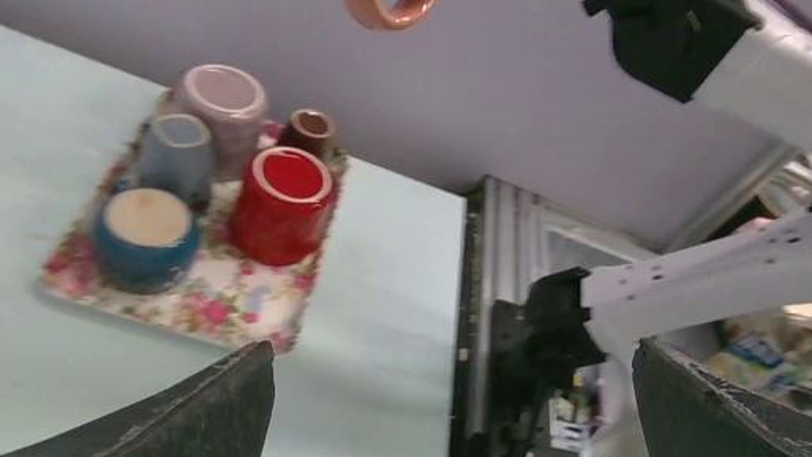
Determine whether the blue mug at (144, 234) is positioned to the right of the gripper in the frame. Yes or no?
no
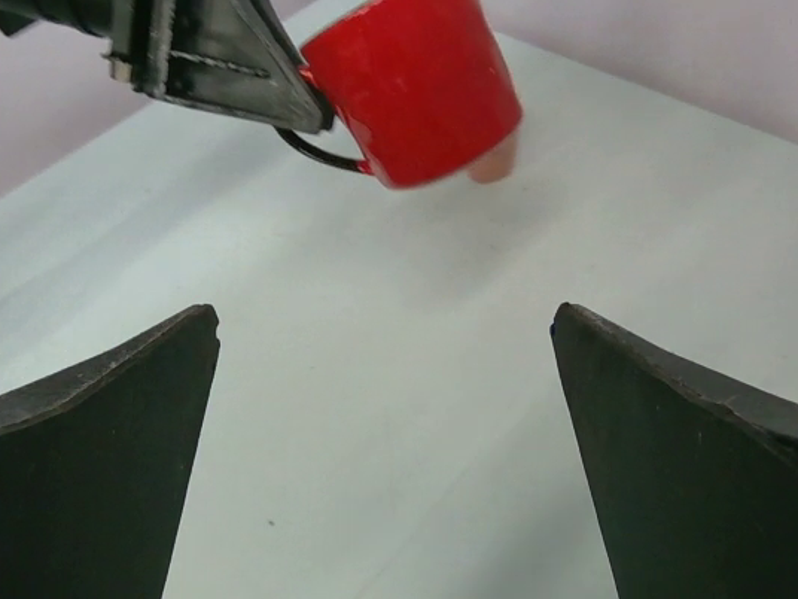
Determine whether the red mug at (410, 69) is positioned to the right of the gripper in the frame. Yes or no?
yes
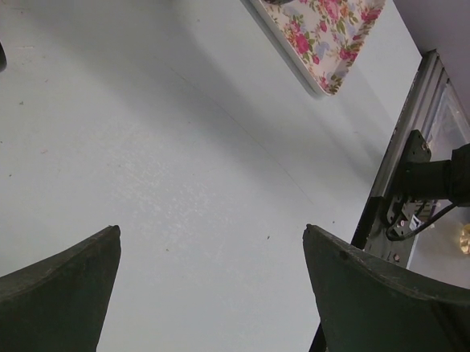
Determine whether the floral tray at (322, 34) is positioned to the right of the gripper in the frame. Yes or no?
yes
